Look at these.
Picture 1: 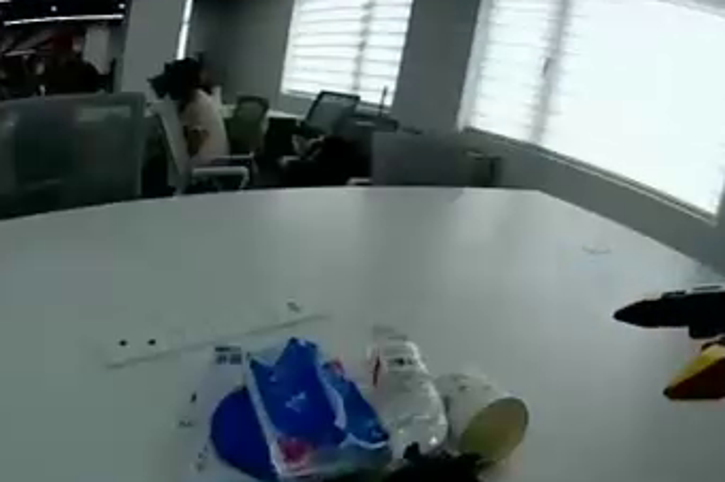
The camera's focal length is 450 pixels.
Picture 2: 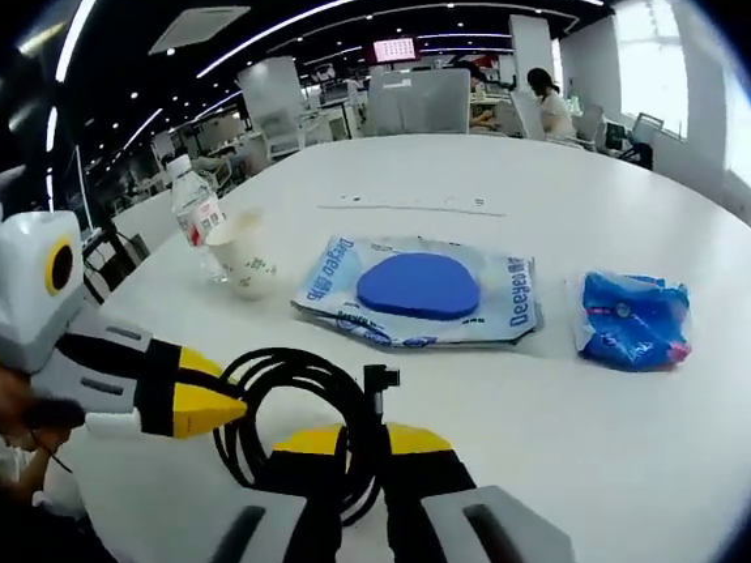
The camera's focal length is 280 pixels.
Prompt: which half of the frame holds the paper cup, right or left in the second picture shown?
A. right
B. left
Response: B

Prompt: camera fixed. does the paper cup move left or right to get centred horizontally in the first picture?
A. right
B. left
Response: B

